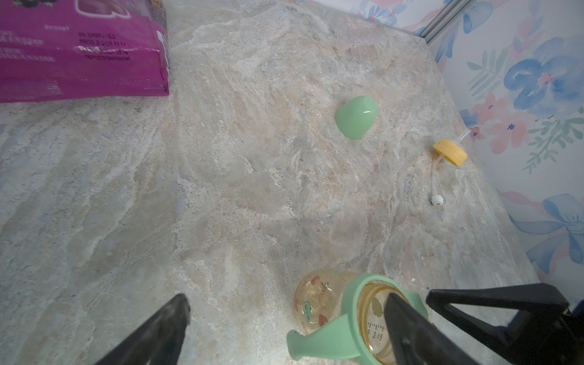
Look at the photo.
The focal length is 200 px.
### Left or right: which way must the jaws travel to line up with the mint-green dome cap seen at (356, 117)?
right

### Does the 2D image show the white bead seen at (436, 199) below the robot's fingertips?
no

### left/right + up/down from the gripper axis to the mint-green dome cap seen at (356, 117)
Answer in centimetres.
right: 11.0cm; up: 3.2cm

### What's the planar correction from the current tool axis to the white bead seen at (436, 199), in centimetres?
right: 27.2cm; down: 10.2cm

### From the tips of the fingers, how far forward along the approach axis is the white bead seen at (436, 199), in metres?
~0.258m

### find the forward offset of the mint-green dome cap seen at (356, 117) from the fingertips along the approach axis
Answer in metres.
~0.274m

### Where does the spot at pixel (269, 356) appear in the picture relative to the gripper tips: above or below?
below

